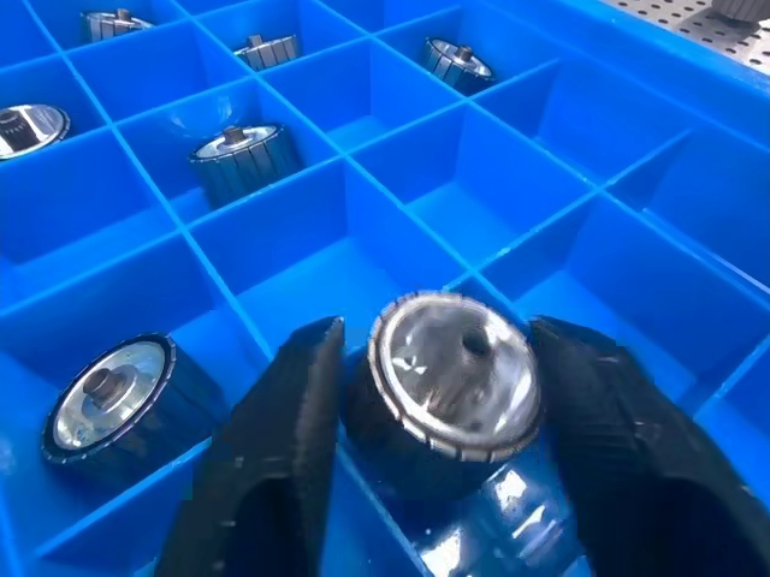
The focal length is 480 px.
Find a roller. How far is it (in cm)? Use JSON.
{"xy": [451, 379], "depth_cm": 9.1}
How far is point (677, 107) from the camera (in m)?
0.16
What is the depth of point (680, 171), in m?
0.17
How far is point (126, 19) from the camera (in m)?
0.21
